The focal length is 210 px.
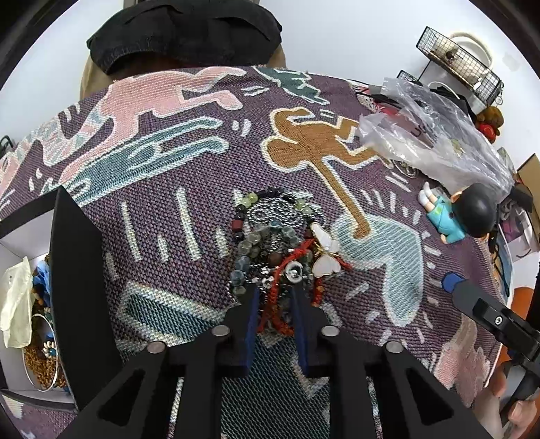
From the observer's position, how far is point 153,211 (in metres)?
0.146

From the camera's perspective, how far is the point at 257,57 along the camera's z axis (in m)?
0.398

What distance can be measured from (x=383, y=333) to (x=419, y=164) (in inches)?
7.34

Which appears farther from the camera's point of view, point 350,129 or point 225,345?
point 350,129

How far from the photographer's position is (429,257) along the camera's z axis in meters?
0.184

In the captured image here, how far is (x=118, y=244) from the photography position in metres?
0.126

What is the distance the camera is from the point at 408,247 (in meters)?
0.180

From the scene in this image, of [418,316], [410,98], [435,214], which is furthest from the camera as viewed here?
[410,98]

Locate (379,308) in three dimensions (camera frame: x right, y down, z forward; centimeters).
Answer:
(8.7, 6.9, 14.2)

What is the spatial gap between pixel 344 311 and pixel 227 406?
10.3 cm

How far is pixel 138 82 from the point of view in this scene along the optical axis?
0.204 m

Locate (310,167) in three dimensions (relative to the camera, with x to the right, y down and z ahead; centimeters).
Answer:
(4.0, -5.2, 20.4)

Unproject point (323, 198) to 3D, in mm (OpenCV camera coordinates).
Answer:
(48, -19, 187)

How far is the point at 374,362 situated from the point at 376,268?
11.6 cm

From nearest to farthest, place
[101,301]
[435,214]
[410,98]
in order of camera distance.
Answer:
1. [101,301]
2. [435,214]
3. [410,98]

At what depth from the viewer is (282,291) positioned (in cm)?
12.5

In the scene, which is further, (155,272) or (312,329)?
(155,272)

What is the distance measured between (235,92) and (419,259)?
1.014ft

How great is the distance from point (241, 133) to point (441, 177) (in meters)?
0.241

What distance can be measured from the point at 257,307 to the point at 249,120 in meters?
0.202

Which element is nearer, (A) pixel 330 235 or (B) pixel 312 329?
(B) pixel 312 329

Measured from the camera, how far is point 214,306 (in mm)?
122

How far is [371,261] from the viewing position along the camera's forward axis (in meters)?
0.163
